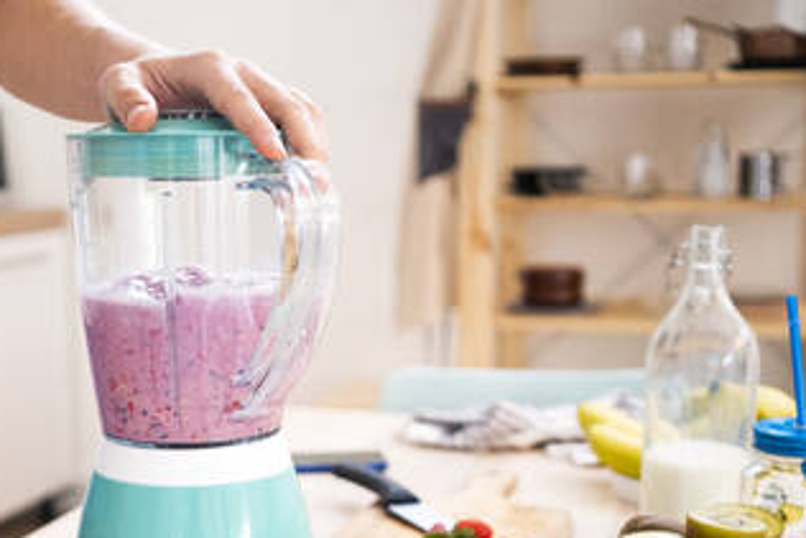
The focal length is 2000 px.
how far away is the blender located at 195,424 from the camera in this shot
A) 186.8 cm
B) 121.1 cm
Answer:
B
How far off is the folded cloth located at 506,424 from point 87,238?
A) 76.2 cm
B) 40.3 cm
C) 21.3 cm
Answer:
A
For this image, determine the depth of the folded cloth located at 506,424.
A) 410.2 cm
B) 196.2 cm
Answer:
B
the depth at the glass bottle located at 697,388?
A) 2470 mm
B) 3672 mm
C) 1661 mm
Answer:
C
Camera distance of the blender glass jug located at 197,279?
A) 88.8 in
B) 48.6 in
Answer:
B
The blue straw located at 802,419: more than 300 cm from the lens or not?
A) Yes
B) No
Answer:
B
